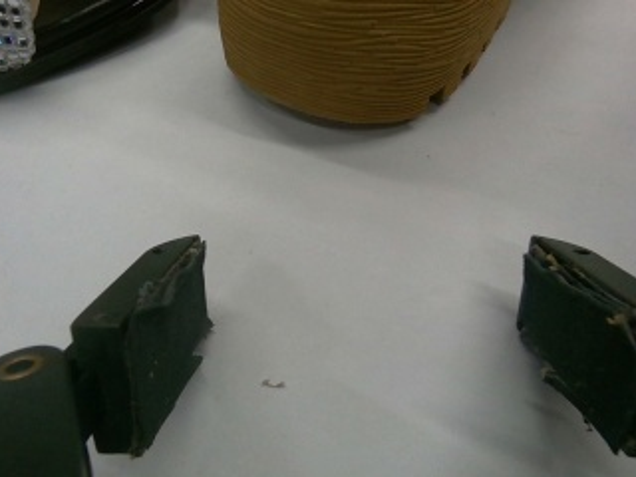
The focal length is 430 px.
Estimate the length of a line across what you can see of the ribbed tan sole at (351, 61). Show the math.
Actual size ≈ 8.2 cm
Edges: (227, 61), (476, 61)
Size in pixels = 476 - 227 = 249 px
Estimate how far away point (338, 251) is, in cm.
11.6
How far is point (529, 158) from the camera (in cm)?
13.5
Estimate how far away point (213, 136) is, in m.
0.141
